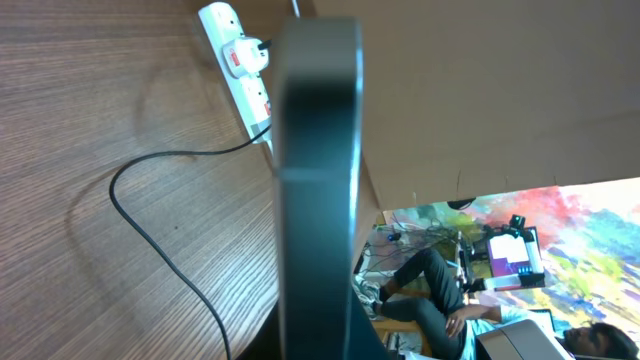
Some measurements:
- what depth is the spot at (55, 288) at
Tell me briefly.
- About 26 centimeters from the camera.
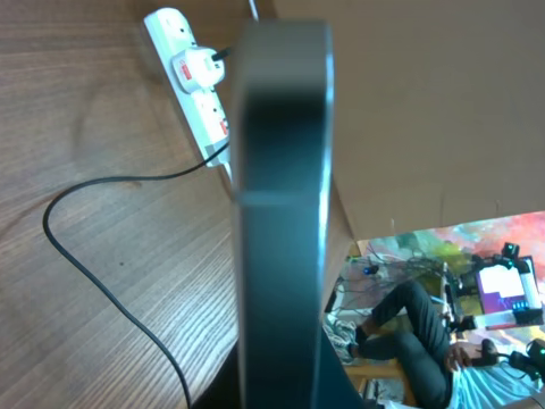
- what depth is the spot at (38, 249) at
Tell me briefly.
- About 31 centimeters from the camera.
